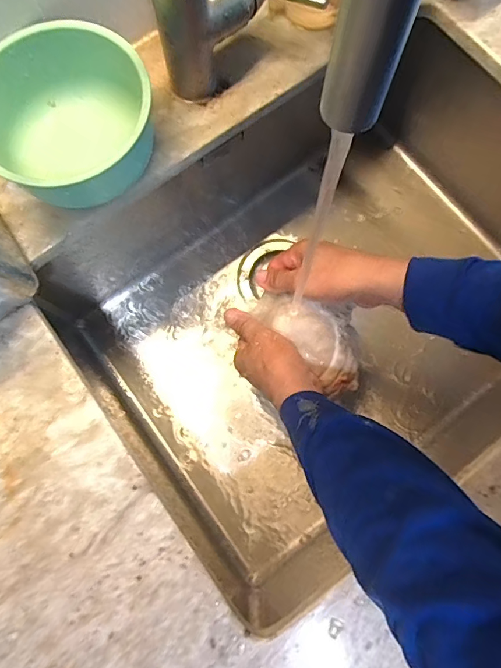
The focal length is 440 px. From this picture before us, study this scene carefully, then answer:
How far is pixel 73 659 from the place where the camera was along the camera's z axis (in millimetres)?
324

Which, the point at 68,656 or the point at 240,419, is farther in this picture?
the point at 240,419

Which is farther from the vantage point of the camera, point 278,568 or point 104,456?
point 278,568

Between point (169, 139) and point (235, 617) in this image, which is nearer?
point (235, 617)

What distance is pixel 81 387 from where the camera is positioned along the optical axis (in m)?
0.369

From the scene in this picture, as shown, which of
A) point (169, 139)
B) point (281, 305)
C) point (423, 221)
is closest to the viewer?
point (169, 139)

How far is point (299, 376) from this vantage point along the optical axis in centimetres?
43.0

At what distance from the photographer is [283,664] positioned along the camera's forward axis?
32.6 centimetres

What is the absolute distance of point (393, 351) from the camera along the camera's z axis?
602mm

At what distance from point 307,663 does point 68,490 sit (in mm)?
223

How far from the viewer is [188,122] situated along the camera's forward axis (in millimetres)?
425

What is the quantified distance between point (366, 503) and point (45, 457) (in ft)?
0.833

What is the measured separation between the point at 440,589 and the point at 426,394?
0.369 metres

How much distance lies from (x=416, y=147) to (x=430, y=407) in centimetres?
36.8

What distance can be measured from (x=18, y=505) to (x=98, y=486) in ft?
0.213

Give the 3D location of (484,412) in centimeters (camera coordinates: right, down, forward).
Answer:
(29.8, 10.0, 56.8)

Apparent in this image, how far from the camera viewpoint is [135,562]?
13.33 inches

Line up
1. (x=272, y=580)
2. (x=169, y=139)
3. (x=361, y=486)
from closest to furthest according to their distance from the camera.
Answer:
1. (x=361, y=486)
2. (x=169, y=139)
3. (x=272, y=580)

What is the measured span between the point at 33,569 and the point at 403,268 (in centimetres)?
39.4

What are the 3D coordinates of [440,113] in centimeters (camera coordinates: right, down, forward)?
(24.1, -28.0, 55.8)

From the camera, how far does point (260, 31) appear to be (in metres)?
0.448

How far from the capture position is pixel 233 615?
335mm

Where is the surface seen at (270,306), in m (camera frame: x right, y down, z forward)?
(0.022, -0.031, 0.488)
